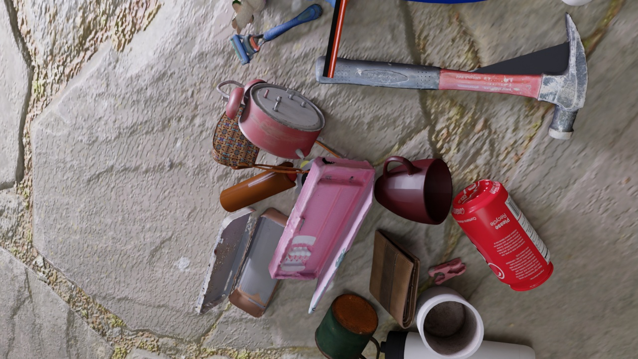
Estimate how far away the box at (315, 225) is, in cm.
66.6
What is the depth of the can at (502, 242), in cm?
60.4
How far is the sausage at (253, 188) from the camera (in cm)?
72.4
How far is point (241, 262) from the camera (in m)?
0.72
